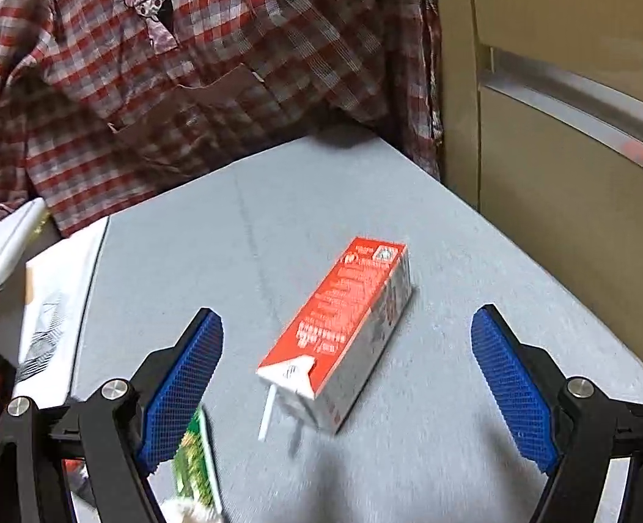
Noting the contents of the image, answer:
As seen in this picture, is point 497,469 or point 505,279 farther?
point 505,279

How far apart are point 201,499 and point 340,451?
8.9 centimetres

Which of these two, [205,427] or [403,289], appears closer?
[205,427]

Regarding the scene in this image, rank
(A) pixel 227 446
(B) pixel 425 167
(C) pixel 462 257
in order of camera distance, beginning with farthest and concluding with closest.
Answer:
1. (B) pixel 425 167
2. (C) pixel 462 257
3. (A) pixel 227 446

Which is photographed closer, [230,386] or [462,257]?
[230,386]

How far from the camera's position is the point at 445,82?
0.327 metres

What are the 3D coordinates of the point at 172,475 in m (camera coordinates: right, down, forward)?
(-0.095, 0.138, 0.198)

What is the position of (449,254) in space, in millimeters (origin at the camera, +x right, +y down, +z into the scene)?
(101, -5, 285)

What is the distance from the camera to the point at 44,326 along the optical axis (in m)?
0.319

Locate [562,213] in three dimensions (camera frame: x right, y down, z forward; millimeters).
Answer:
(176, -31, 234)

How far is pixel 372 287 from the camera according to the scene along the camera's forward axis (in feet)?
0.701

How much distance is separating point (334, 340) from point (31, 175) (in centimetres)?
63.6

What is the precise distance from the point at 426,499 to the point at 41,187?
70.0 centimetres

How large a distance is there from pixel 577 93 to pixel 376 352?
0.207 m

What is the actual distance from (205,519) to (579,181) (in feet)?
1.034

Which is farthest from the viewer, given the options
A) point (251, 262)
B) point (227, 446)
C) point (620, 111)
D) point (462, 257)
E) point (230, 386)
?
point (251, 262)

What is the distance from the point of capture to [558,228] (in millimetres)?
243

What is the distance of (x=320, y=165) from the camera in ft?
1.427

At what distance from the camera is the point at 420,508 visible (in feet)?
0.523

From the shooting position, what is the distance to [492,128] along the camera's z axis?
0.935ft

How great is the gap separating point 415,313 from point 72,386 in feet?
0.952

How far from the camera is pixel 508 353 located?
0.290ft

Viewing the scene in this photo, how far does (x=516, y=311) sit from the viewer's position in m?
0.230
